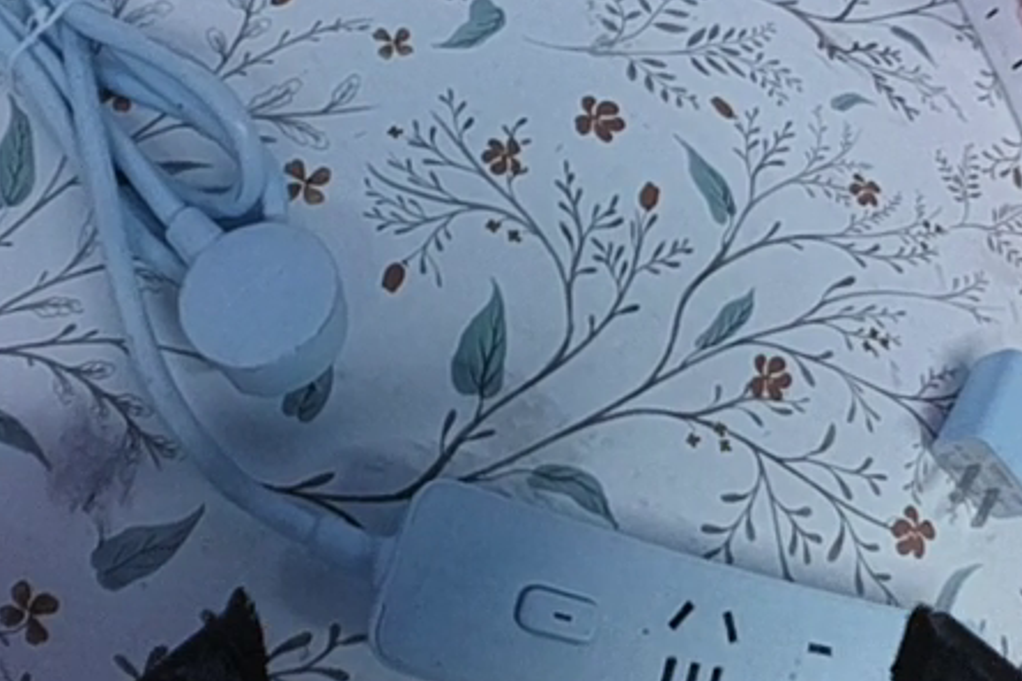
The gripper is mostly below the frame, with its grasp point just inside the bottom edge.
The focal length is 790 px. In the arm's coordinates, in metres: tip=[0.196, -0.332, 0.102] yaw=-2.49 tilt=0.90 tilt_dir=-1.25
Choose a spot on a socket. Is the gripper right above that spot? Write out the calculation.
Socket: at (519, 601)
Where the gripper would land: (465, 629)
Error right in the image: about 0.011 m
Error up in the image: about 0.007 m
Image right, in the arm's axes = (cos(yaw), sin(yaw)) = (cos(-2.49), sin(-2.49)) = (-0.795, -0.606)
Image up, in the arm's axes = (-sin(yaw), cos(yaw)) = (0.606, -0.795)
Move = error right * image right + error up * image up = 0.011 * (-0.795, -0.606) + 0.007 * (0.606, -0.795) = (-0.005, -0.012) m
Goal = tip + move = (0.196, -0.332) + (-0.005, -0.012) = (0.191, -0.344) m
Distance to move = sqrt((-0.005)^2 + (-0.012)^2) = 0.013 m
Lined up (within 0.02 m)? 0.013 < 0.02, so yes
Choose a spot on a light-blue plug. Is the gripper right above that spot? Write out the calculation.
Light-blue plug: at (1004, 433)
Where the gripper would land: (465, 629)
Error right in the image: about 0.172 m
Error up in the image: about 0.047 m
Image right, in the arm's axes = (cos(yaw), sin(yaw)) = (cos(-2.49), sin(-2.49)) = (-0.795, -0.606)
Image up, in the arm's axes = (-sin(yaw), cos(yaw)) = (0.606, -0.795)
Move = error right * image right + error up * image up = 0.172 * (-0.795, -0.606) + 0.047 * (0.606, -0.795) = (-0.108, -0.142) m
Goal = tip + move = (0.196, -0.332) + (-0.108, -0.142) = (0.088, -0.474) m
Distance to move = sqrt((-0.108)^2 + (-0.142)^2) = 0.178 m
Lined up (within 0.02 m)? 0.178 >= 0.02, so no
